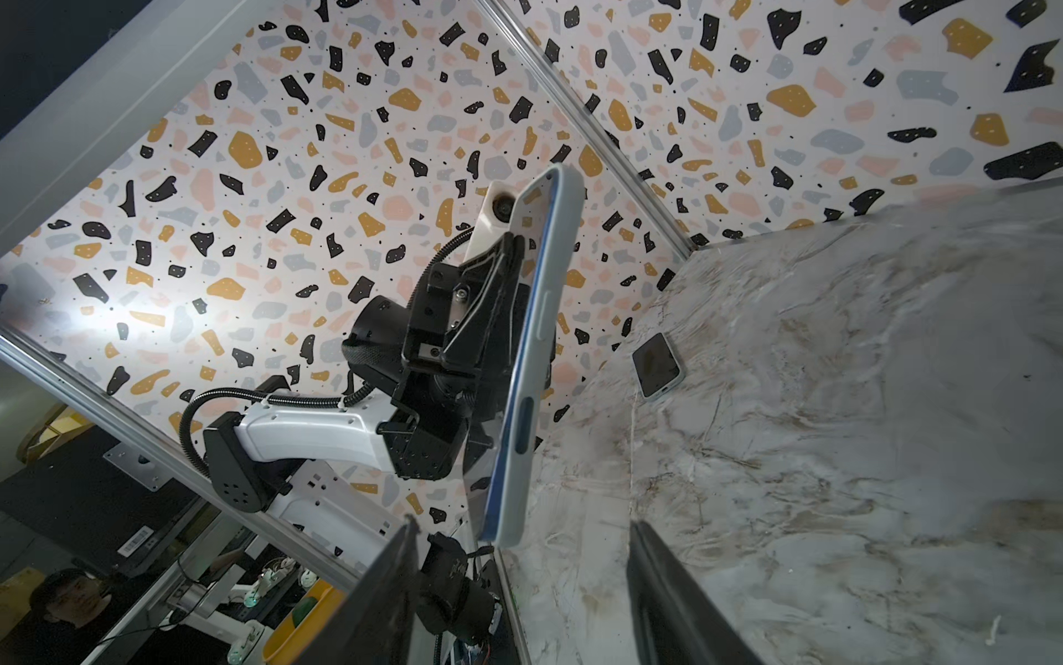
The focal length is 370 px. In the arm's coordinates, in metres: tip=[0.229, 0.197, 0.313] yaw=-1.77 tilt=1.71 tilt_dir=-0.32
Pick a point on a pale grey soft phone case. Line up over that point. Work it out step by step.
Pale grey soft phone case: at (543, 322)
Spot straight below the gripper: below the image
Offset right in the image ≈ 0.032 m
Offset up in the image ≈ 0.060 m
Image right, in the arm's axes = (cos(yaw), sin(yaw)) = (cos(-1.77), sin(-1.77)) = (-0.198, -0.980)
Image up, in the arm's axes = (-sin(yaw), cos(yaw)) = (0.980, -0.198)
Move = offset right × image right + offset up × image up = 0.032 × (-0.198, -0.980) + 0.060 × (0.980, -0.198) = (0.052, -0.043) m
Goal = tip + move = (0.229, 0.197) + (0.052, -0.043) = (0.281, 0.154) m
Length of the move = √(0.052² + (-0.043)²) = 0.067 m
Lined up before moving (within 0.02 m)? 0.067 ≥ 0.02, so no
